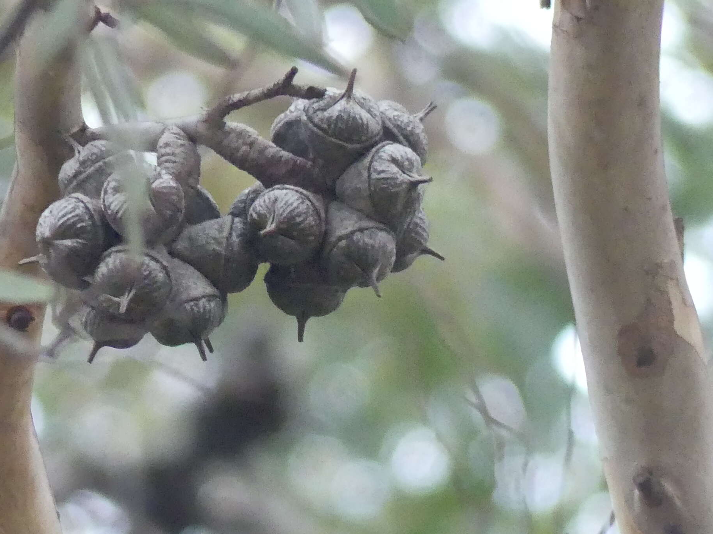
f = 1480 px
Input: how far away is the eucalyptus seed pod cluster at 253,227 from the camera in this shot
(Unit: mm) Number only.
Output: 339
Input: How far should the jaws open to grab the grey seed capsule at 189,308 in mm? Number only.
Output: 17
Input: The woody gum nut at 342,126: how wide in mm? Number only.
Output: 18
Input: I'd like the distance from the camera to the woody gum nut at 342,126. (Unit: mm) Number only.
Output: 339
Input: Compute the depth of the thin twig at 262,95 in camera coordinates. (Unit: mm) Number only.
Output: 326
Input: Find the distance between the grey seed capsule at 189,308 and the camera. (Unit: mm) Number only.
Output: 330
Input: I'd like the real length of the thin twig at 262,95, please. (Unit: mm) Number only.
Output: 27
